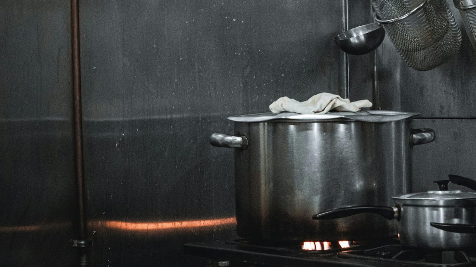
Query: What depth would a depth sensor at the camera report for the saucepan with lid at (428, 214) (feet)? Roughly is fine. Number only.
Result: 7
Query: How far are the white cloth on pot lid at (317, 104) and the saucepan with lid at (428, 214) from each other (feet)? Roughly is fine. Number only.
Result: 1
